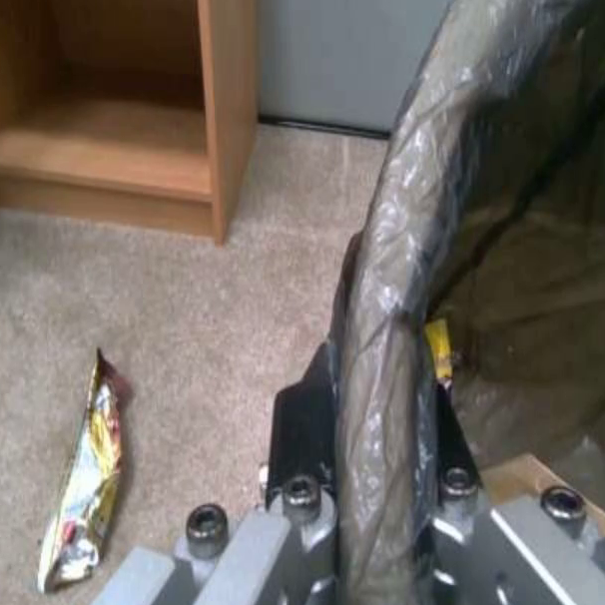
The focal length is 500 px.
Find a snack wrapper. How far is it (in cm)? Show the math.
Position in the image: (83, 463)
Endpoints: (68, 470), (120, 485)
Size in pixels = √((120 − 68)² + (485 − 470)²) = 54 px
True size ≈ 6.0 cm
Distance from the camera = focal length × true size ÷ size in pixels = 500 × 6.0 ÷ 54 = 55.6 cm
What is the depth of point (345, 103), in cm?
96.8
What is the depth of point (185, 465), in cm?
56.4
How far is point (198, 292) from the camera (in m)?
0.738
